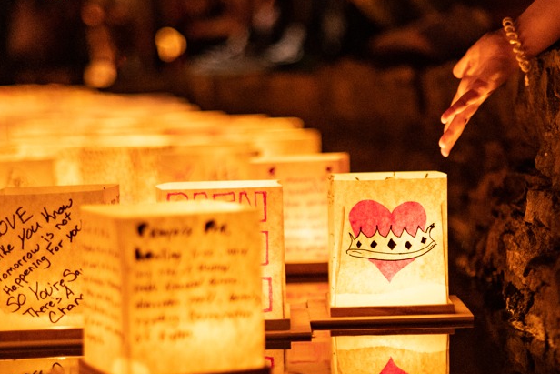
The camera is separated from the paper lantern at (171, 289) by 5.6 ft.
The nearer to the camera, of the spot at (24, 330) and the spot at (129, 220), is the spot at (129, 220).
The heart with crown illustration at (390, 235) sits 6.9 ft from the camera.
